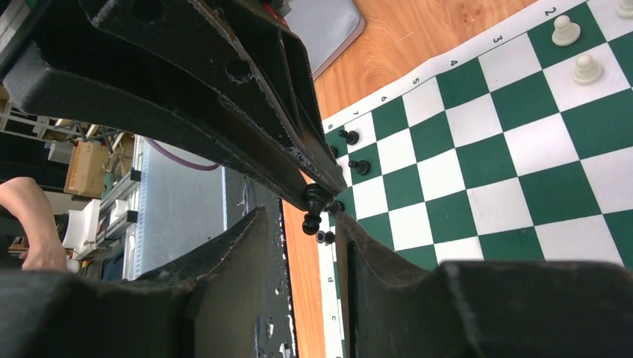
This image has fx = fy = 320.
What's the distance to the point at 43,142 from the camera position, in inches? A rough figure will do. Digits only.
145
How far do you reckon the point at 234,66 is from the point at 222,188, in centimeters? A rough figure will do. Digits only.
44
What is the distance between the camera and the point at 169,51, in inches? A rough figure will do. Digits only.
4
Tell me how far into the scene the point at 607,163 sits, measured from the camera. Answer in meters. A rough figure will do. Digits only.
0.20
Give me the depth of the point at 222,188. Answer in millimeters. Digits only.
521
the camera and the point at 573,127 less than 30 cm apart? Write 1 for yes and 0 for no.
1
